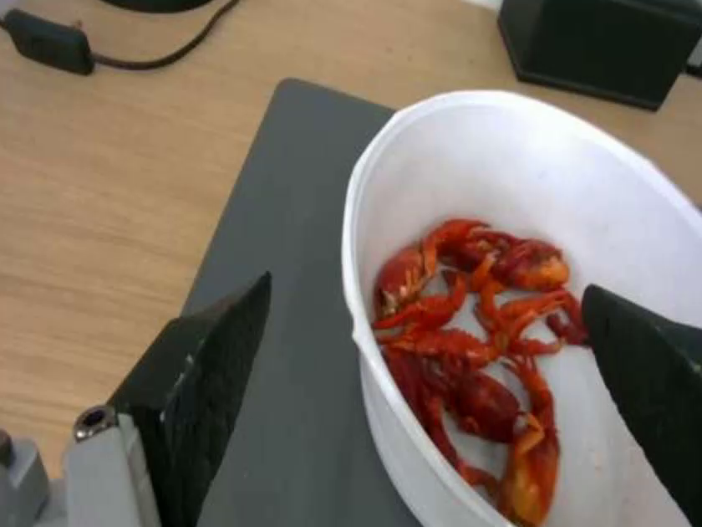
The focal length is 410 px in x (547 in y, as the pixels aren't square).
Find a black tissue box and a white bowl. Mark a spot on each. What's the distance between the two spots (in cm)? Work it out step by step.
Black tissue box: pixel (612, 48), depth ≈ 45.9 cm
White bowl: pixel (501, 158), depth ≈ 28.6 cm
Offset in the image plane ≈ 22.5 cm
Depth offset = 45.9 - 28.6 = 17.3 cm
Total distance = √(offset in the image plane² + depth offset²) = √(22.5² + 17.3²) = 28.4 cm
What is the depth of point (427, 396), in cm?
24.3
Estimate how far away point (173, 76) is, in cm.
38.4
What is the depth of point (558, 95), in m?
0.492
